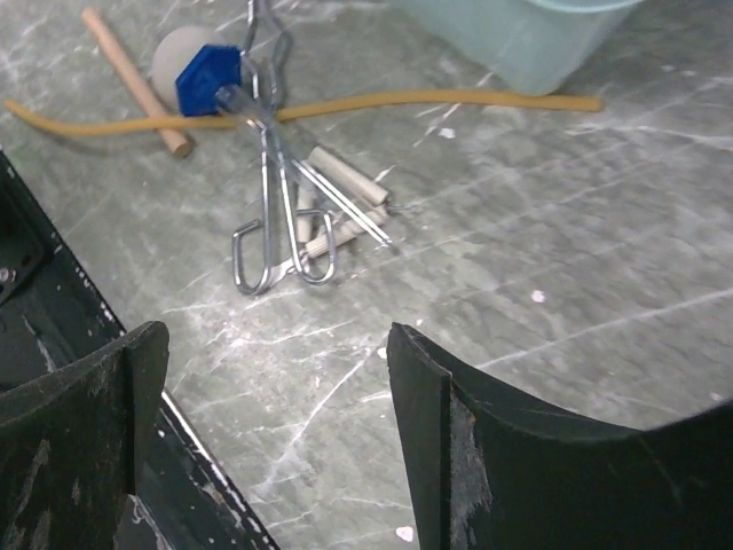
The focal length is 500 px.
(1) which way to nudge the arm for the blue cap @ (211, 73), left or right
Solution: left
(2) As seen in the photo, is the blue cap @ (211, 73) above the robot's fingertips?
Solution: yes
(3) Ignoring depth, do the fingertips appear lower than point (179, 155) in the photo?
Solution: yes
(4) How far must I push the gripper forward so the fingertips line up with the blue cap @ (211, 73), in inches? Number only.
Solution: 8.7
